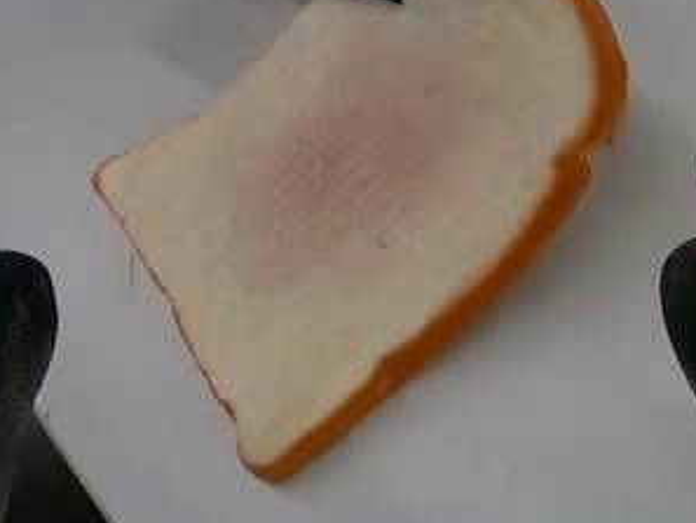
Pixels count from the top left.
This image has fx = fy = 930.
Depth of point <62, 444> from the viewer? around 23.5 cm
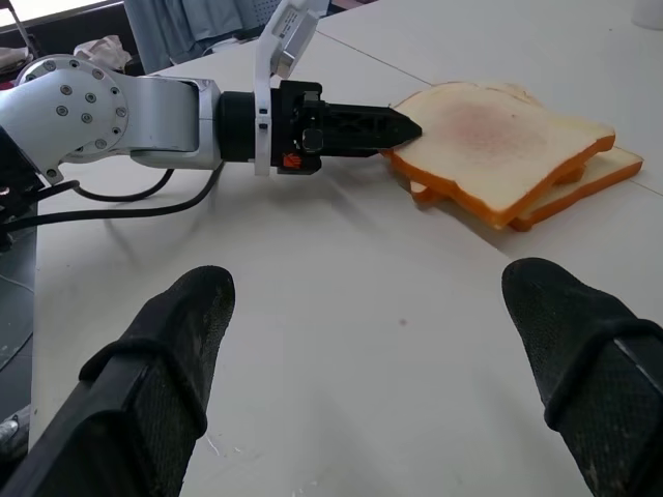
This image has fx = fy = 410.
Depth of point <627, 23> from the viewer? around 45.7 cm
